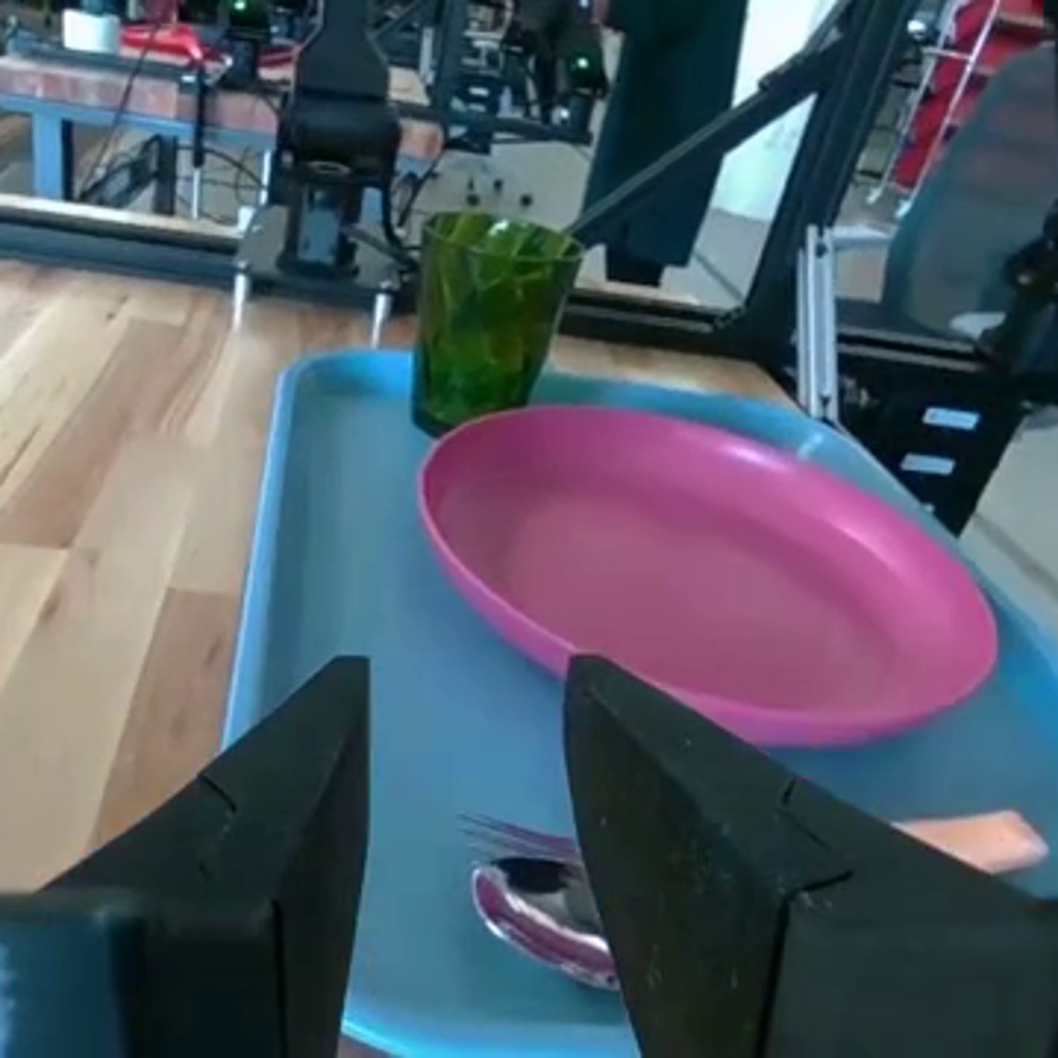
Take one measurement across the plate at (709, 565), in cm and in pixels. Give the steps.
Actual size ≈ 23.8 cm
Opposite edges: (420, 478), (991, 671)
Size in the image = √((991 − 420)² + (671 − 478)²) = 603 px
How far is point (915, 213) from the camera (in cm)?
239.7
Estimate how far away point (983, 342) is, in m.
0.84
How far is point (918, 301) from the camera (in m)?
2.37
